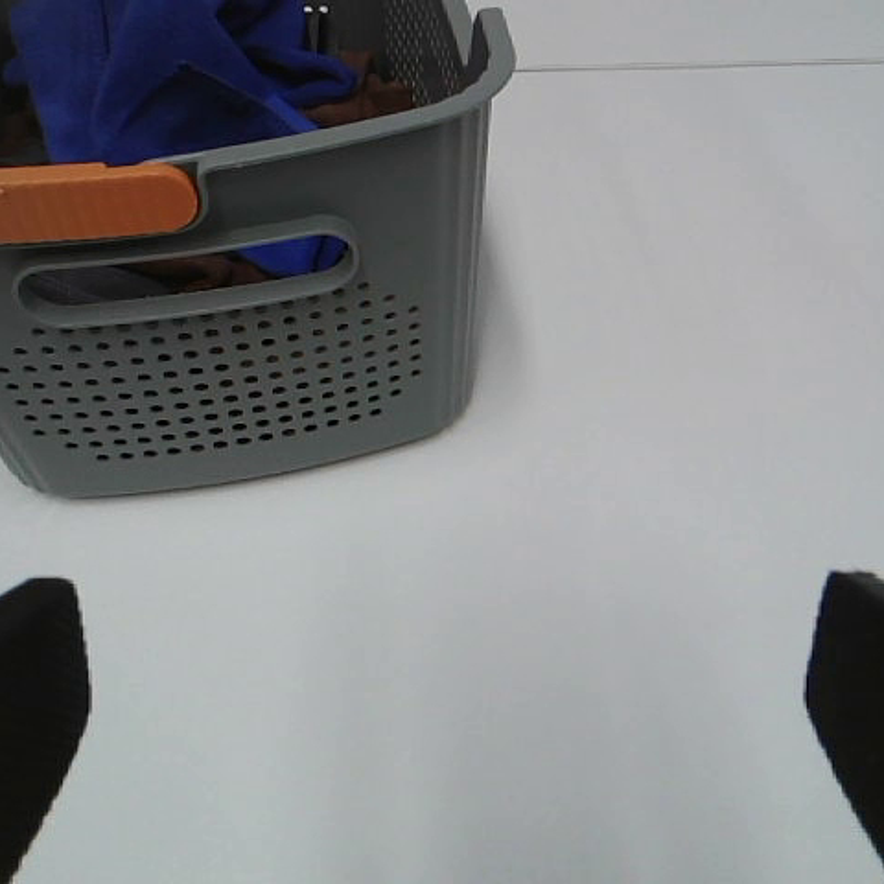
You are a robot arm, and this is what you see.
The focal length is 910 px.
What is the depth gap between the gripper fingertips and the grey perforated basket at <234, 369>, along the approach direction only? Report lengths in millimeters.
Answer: Roughly 255 millimeters.
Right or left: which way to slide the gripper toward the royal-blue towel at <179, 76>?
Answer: Left, as far as I can tell.
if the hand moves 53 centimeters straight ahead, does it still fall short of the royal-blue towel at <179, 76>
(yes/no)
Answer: no
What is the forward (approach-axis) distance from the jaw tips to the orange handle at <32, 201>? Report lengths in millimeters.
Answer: 193 millimeters more.
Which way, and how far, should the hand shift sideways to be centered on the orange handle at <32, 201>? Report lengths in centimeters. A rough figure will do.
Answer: 13 centimeters to the left, approximately.
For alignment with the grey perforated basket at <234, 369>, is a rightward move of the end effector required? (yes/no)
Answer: no
